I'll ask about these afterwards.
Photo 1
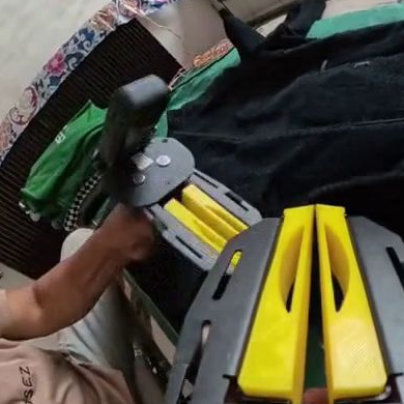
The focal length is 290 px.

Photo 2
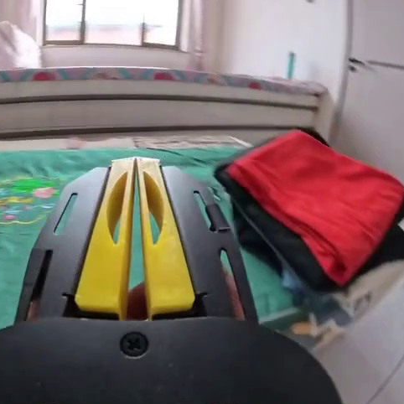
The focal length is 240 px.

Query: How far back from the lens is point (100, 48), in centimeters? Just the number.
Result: 332.2
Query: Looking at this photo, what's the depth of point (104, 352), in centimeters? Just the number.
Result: 4.6
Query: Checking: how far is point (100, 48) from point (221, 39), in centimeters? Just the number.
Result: 238.8
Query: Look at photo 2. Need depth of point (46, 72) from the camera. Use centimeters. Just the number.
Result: 135.8
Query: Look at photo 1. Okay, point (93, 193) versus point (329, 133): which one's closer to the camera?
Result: point (329, 133)
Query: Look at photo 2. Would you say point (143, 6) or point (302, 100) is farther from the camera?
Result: point (143, 6)
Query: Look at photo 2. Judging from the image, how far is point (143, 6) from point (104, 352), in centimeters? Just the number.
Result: 504.5
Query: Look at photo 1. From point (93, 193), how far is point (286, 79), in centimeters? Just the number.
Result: 95.8
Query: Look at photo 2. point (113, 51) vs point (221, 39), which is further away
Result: point (221, 39)
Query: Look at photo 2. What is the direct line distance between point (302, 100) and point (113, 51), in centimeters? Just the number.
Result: 325.9
